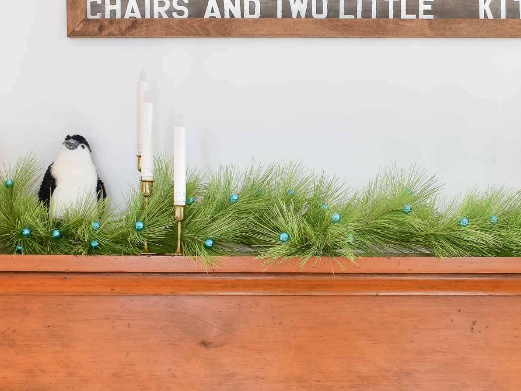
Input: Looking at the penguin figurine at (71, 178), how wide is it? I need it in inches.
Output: Probably around 5.2 in.
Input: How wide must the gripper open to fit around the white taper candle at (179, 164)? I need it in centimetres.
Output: I'd estimate 2.6 cm.
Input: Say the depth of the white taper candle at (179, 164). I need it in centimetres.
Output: 165.3 cm or so.
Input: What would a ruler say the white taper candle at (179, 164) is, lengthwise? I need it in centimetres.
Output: Best guess, 16.8 cm.
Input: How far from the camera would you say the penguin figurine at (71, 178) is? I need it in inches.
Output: That's 70.6 in.
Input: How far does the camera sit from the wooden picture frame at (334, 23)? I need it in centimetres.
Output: Close to 193.7 cm.
